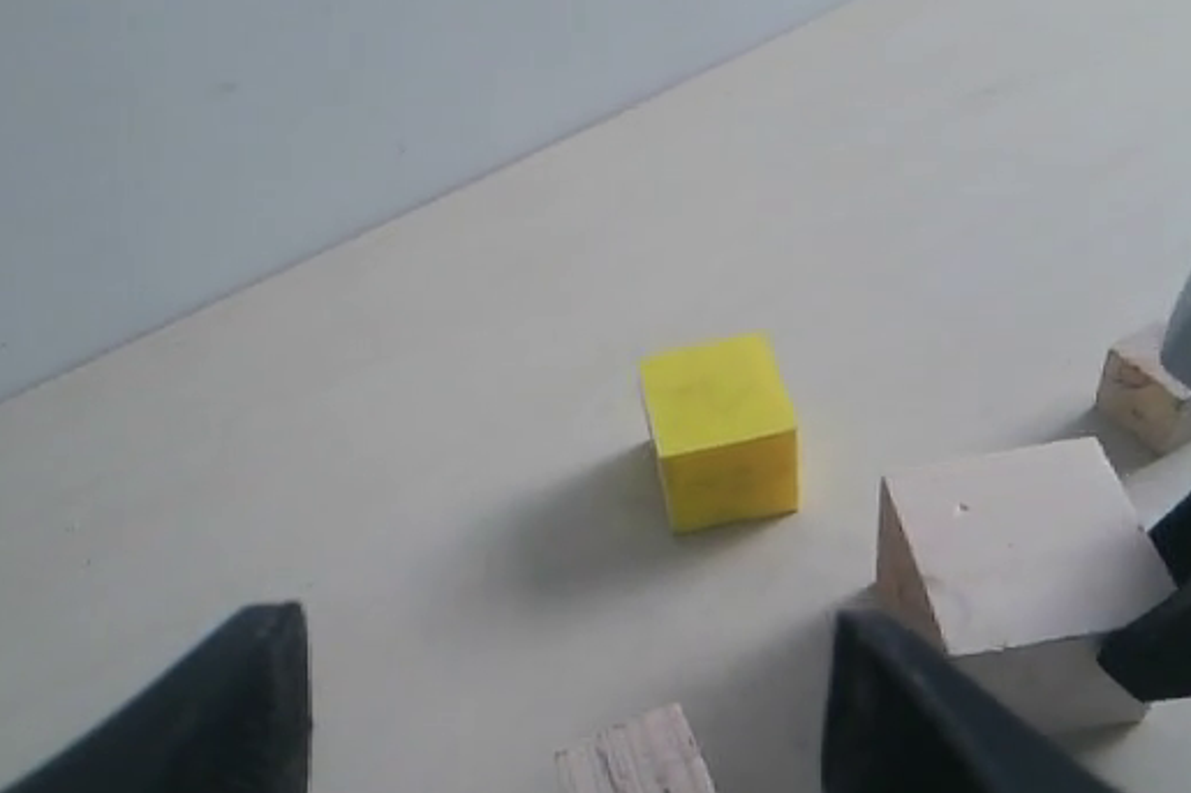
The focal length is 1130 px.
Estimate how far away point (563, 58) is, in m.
0.703
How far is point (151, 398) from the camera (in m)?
0.646
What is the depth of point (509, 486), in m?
0.561
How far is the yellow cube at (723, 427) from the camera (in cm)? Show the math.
True size: about 8.2 cm
Edge pixels: (706, 342), (742, 519)
Apparent size = sqrt((742 - 706)^2 + (519 - 342)^2) = 181 px
Distance = focal length * true size / apparent size = 1130 * 8.2 / 181 = 51.2 cm
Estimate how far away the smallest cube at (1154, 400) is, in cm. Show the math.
True size: about 5.2 cm
Edge pixels: (1114, 344), (1184, 442)
Apparent size = sqrt((1184 - 1114)^2 + (442 - 344)^2) = 120 px
Distance = focal length * true size / apparent size = 1130 * 5.2 / 120 = 49.0 cm
